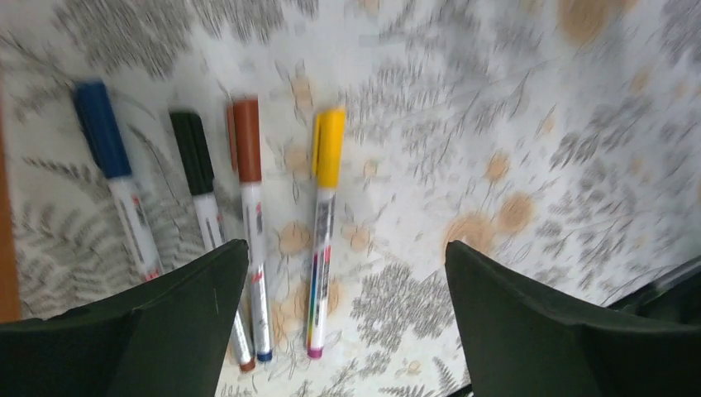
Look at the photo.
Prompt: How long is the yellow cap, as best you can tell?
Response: 3.9 cm

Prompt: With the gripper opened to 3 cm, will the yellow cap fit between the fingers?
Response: Yes

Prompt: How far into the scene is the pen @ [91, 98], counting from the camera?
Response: 14.5 cm

